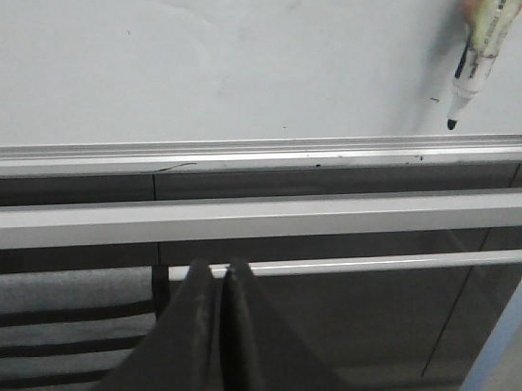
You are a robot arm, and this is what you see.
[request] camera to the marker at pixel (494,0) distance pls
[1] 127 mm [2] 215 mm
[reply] [2] 215 mm
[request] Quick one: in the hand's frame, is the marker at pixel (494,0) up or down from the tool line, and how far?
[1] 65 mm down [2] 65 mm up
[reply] [2] 65 mm up
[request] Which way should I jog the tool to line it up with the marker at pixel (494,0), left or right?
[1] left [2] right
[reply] [2] right
